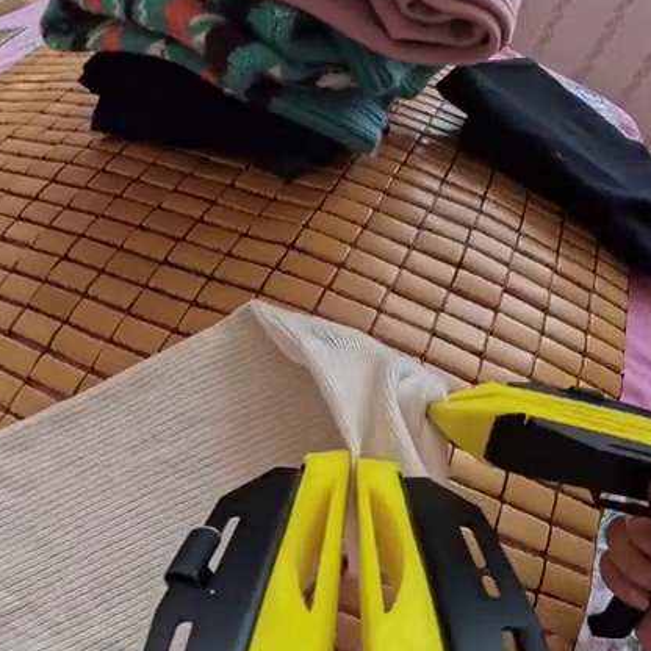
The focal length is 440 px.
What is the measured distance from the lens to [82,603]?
0.189 metres

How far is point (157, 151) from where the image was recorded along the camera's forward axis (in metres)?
0.409

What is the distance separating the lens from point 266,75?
0.307 metres

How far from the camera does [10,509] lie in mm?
213

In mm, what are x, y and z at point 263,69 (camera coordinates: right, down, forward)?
(-44, -184, 295)

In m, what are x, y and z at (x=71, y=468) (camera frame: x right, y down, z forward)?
(-0.154, 0.076, 0.230)

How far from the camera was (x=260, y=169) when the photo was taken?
1.335 ft

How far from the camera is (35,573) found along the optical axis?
0.194 meters

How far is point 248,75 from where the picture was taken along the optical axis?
0.299 m

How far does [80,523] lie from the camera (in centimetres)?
21.3

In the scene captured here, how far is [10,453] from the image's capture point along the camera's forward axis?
0.228 metres
